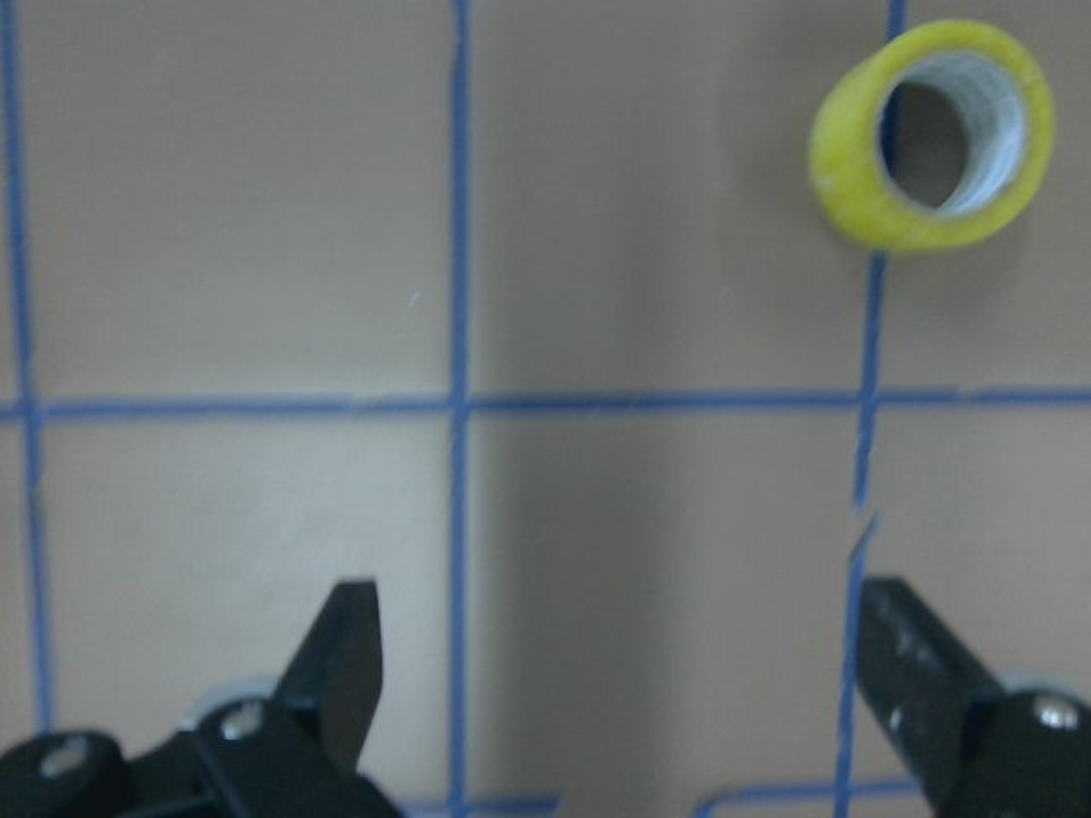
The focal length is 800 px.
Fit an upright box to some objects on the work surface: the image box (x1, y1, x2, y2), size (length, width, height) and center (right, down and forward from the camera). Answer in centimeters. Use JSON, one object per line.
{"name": "yellow tape roll", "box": [810, 20, 1055, 251], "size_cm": [11.5, 10.9, 5.2], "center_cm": [20.4, -14.2, 42.7]}

